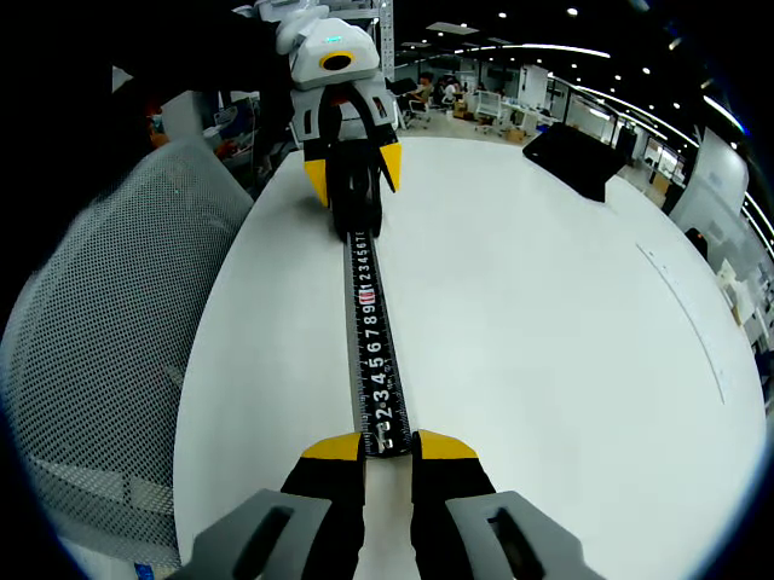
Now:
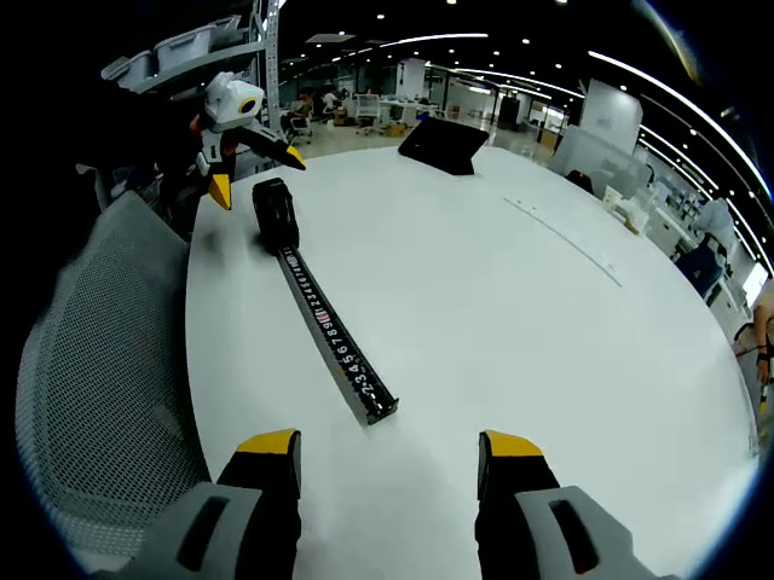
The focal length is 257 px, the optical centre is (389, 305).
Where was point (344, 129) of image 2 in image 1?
[462, 123]
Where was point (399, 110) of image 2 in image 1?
[520, 116]
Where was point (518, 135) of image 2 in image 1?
[632, 171]
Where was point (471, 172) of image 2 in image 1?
[600, 198]
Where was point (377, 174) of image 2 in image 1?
[497, 171]
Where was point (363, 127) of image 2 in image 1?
[482, 125]
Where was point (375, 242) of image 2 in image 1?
[483, 258]
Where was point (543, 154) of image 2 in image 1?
[654, 198]
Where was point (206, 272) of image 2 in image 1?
[254, 240]
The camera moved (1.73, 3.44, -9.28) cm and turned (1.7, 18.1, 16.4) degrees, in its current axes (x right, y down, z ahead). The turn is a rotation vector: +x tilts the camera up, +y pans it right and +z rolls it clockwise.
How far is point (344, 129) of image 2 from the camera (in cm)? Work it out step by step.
Match in image 1: (462, 123)
Lens distortion: too large to triangulate
Depth ≈ 331.2 cm
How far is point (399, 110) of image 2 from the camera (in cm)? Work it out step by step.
Match in image 1: (520, 116)
Lens distortion: too large to triangulate
Depth ≈ 316.0 cm
